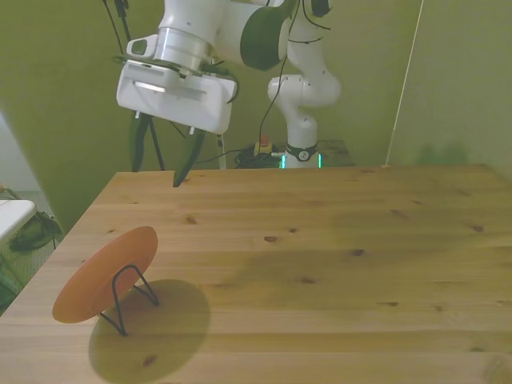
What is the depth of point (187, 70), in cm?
46.4
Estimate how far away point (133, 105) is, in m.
0.501
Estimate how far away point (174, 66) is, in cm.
45.6
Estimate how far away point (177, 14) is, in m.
0.436
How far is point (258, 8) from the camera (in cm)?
48.8
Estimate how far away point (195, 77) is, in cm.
45.6
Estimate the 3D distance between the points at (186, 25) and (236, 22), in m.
0.093
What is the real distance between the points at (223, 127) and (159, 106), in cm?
10.8
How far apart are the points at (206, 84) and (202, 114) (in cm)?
4.3
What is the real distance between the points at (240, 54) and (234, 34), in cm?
3.1
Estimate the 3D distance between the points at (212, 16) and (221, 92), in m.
0.114
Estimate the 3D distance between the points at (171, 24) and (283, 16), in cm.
17.7
